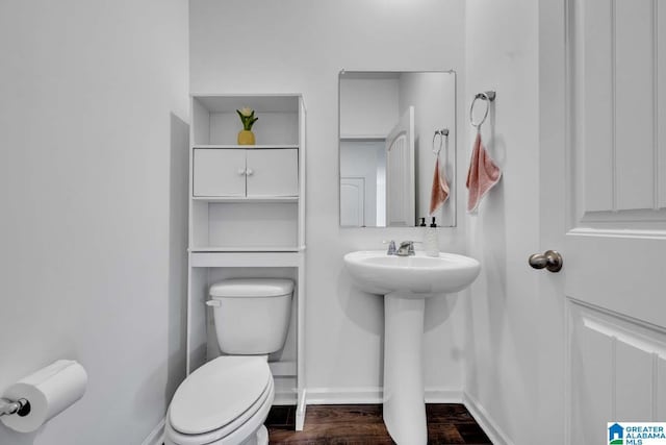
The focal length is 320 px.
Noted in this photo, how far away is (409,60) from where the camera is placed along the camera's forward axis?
5.96 ft

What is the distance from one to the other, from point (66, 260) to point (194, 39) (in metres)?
1.41

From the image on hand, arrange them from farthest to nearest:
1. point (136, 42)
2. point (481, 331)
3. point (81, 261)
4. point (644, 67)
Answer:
1. point (481, 331)
2. point (136, 42)
3. point (81, 261)
4. point (644, 67)

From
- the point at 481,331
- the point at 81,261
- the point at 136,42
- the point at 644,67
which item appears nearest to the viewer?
the point at 644,67

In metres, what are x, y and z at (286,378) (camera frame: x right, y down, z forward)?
(-0.26, 0.87, 1.82)

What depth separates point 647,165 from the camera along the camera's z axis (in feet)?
1.82

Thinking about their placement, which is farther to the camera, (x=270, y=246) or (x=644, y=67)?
(x=270, y=246)

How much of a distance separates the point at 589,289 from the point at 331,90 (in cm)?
154

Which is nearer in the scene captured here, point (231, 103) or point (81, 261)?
point (81, 261)

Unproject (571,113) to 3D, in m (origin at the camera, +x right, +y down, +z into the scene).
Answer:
(0.52, -0.24, 0.71)

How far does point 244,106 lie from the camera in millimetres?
1745

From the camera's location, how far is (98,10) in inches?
42.9

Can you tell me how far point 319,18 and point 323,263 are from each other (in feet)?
4.45

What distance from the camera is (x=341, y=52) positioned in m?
1.80

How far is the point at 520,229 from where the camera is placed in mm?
1306

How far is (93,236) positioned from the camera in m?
1.06

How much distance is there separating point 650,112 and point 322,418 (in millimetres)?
1737

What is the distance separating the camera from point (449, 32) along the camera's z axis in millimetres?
1813

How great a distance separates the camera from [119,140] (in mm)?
1191

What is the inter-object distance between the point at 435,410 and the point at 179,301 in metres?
1.47

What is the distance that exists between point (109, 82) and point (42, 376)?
0.94 m

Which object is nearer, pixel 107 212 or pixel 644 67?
pixel 644 67

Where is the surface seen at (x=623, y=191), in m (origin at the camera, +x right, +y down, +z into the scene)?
(0.53, -0.06, 0.59)
